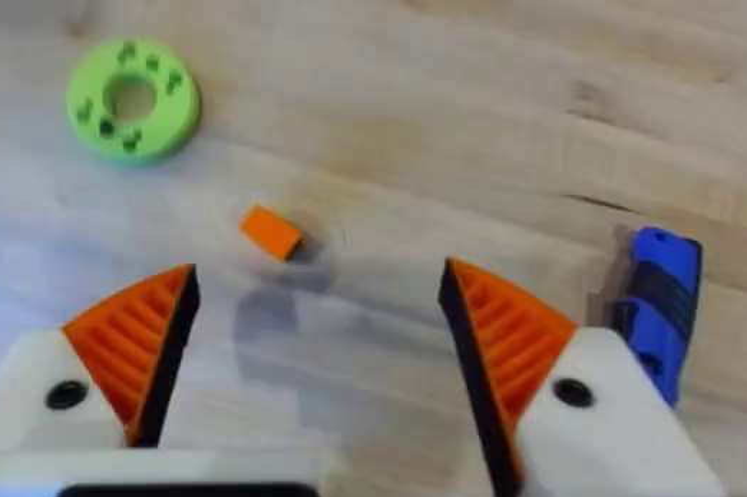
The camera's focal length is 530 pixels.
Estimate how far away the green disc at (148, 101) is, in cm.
36.5
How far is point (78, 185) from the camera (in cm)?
37.9
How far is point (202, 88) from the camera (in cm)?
38.3
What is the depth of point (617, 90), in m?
0.388
